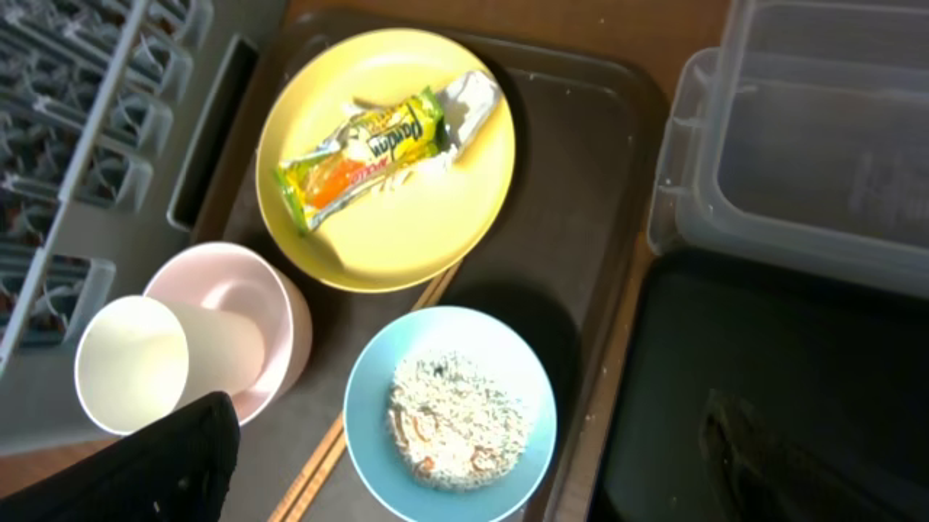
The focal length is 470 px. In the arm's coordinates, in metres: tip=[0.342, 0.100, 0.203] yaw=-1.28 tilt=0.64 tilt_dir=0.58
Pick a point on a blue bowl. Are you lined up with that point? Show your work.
Blue bowl: at (462, 331)
Spot straight below the gripper: (527, 376)
Error right in the image: about -0.039 m
Error up in the image: about 0.026 m
Image right, in the arm's axes = (cos(yaw), sin(yaw)) = (cos(-1.28), sin(-1.28)) = (0.287, -0.958)
Image up, in the arm's axes = (-sin(yaw), cos(yaw)) = (0.958, 0.287)
Move = error right * image right + error up * image up = -0.039 * (0.287, -0.958) + 0.026 * (0.958, 0.287) = (0.014, 0.045) m
New position = tip + move = (0.342, 0.100) + (0.014, 0.045) = (0.356, 0.145) m
Length of the move = sqrt(0.014^2 + 0.045^2) = 0.047 m
Lined up (within 0.02 m)? 0.047 >= 0.02, so no
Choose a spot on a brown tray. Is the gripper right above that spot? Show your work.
Brown tray: at (543, 270)
Spot straight below the gripper: (527, 376)
Error right in the image: about 0.010 m
Error up in the image: about 0.066 m
Image right, in the arm's axes = (cos(yaw), sin(yaw)) = (cos(-1.28), sin(-1.28)) = (0.287, -0.958)
Image up, in the arm's axes = (-sin(yaw), cos(yaw)) = (0.958, 0.287)
Move = error right * image right + error up * image up = 0.010 * (0.287, -0.958) + 0.066 * (0.958, 0.287) = (0.066, 0.009) m
New position = tip + move = (0.342, 0.100) + (0.066, 0.009) = (0.408, 0.109) m
Length of the move = sqrt(0.066^2 + 0.009^2) = 0.067 m
Lined up (within 0.02 m)? 0.067 >= 0.02, so no
